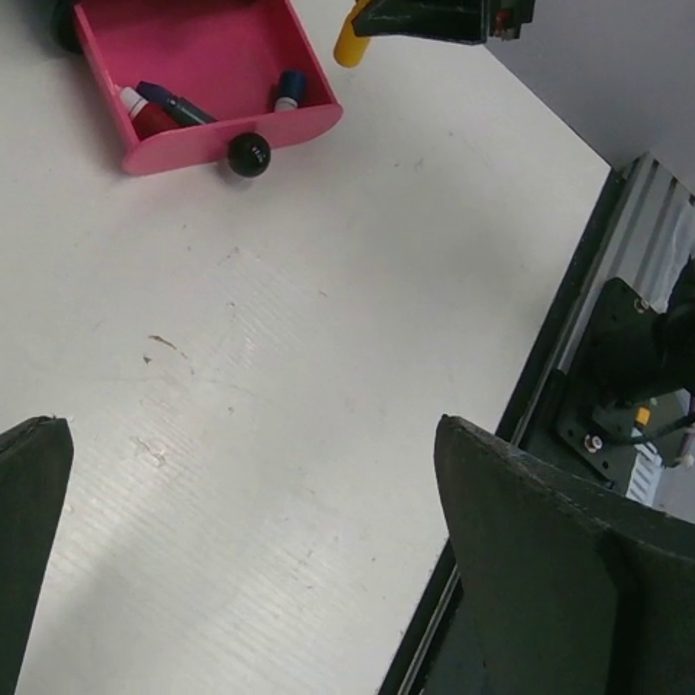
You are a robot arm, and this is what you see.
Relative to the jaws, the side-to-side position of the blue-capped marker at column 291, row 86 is 2.6 centimetres to the right.
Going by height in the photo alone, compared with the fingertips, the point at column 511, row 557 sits lower.
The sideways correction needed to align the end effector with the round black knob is 0.5 centimetres to the left.
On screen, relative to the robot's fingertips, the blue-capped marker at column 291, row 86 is higher.
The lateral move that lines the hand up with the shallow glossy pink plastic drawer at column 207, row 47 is 3.8 centimetres to the left.
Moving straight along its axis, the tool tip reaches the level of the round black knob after 30.0 centimetres.
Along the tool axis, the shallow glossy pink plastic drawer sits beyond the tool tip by 40.2 centimetres.
